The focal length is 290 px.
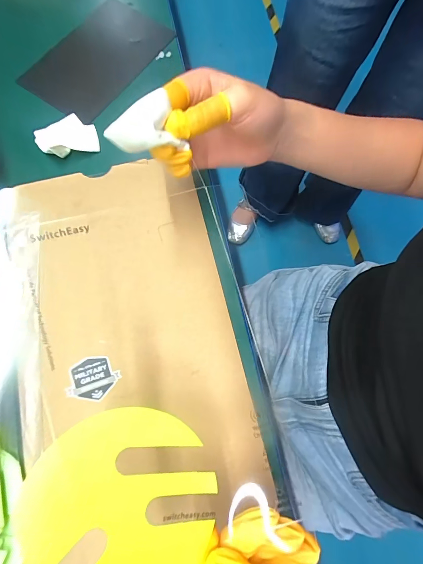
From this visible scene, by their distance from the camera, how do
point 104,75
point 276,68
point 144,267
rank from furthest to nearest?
1. point 276,68
2. point 104,75
3. point 144,267

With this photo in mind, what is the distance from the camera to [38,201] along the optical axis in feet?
0.943

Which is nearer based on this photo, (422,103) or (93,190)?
(93,190)

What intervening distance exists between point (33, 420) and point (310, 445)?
0.316 metres

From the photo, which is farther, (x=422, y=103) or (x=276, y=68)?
(x=276, y=68)

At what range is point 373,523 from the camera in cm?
36.4

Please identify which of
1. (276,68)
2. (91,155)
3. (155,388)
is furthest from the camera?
(276,68)

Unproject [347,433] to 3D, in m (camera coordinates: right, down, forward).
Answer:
(0.144, 0.161, 0.310)

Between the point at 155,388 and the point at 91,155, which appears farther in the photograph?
the point at 91,155

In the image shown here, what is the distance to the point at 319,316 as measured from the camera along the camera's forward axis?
0.373 metres

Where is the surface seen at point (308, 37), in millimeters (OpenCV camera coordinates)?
(154, -389, 467)

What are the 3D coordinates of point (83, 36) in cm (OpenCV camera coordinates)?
(-14.6, -28.0, 33.5)

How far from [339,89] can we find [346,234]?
59.1cm

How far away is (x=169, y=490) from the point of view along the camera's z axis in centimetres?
15.6

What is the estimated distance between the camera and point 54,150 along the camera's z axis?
0.293 metres

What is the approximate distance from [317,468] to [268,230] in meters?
0.812

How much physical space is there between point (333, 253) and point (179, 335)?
95.7 centimetres

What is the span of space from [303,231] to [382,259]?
11.47 inches

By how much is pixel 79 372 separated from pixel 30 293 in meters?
0.157

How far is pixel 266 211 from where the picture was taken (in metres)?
0.972

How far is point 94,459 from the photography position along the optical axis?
0.148 m

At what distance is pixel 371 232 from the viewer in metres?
1.033

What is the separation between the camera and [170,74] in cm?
35.1
